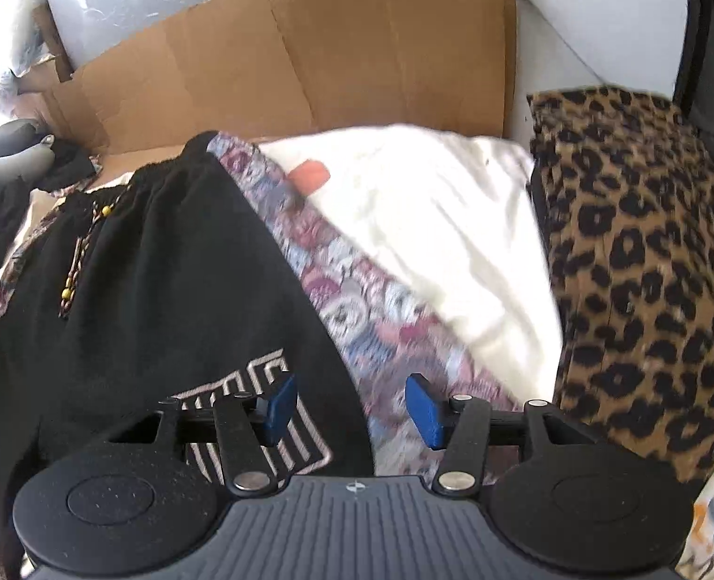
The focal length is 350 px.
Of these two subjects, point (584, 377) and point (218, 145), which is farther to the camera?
point (218, 145)

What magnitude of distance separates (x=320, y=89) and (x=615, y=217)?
13.16 inches

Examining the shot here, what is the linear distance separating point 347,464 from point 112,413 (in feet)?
0.54

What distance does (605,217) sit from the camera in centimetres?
15.2

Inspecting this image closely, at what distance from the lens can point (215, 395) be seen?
0.19m

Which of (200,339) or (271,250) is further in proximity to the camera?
(271,250)

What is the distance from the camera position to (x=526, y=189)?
0.26 meters

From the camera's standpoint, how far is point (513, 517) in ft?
0.14

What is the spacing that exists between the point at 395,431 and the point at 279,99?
0.40 metres

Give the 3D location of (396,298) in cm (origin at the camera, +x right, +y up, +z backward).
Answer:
(2.4, -0.5, -21.2)

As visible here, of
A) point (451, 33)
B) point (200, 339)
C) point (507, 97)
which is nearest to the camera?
point (200, 339)

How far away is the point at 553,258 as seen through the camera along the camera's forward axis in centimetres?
17.4

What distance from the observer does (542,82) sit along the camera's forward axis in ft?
0.87

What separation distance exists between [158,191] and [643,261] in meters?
0.42

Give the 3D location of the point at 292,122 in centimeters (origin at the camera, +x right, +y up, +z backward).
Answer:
(-8.4, 21.7, -40.9)

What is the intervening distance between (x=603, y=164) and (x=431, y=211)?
0.436 feet

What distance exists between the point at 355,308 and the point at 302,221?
0.304ft

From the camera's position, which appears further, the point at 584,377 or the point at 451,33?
the point at 451,33

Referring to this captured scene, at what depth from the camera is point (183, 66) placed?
371mm

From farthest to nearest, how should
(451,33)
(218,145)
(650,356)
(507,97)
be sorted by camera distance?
(218,145), (507,97), (451,33), (650,356)

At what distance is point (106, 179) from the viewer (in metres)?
0.49

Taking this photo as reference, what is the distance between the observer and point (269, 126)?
1.384ft

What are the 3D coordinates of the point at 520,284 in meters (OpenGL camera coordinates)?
(0.106, 0.004, -0.209)
